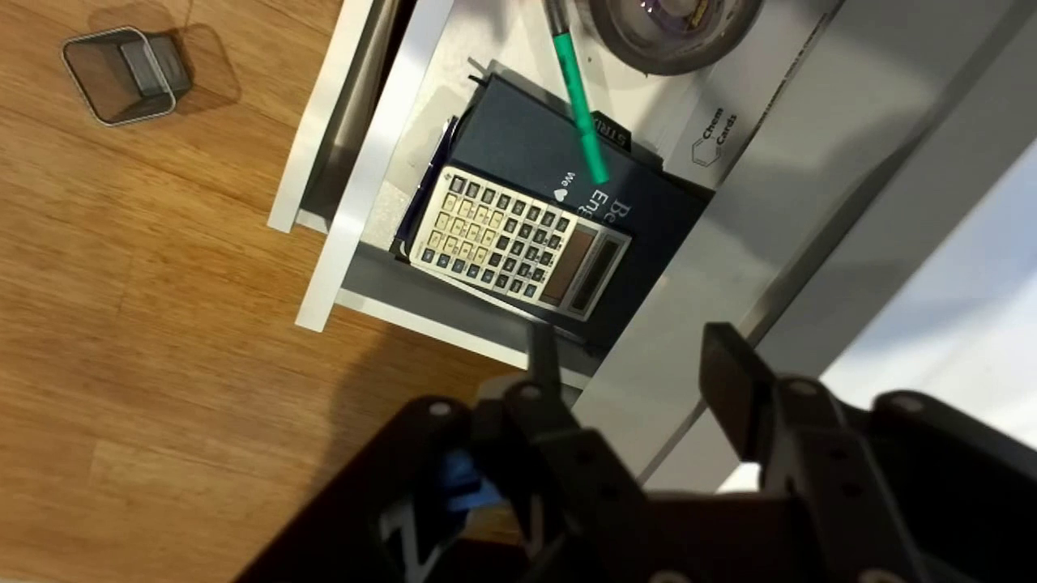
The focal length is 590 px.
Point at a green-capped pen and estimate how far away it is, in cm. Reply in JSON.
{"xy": [599, 175], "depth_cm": 37.1}
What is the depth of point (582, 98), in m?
0.341
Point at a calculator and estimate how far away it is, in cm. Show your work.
Pixel: (509, 244)
Endpoints: (425, 212), (608, 282)
Span in the image = √((608 - 425)² + (282 - 212)²) = 196 px
Physical span ≈ 13.4 cm
Depth = focal length · physical span / span in the image = 590 · 13.4 / 196 = 40.3 cm
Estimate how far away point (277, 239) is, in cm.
92.5
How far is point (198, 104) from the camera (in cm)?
81.7
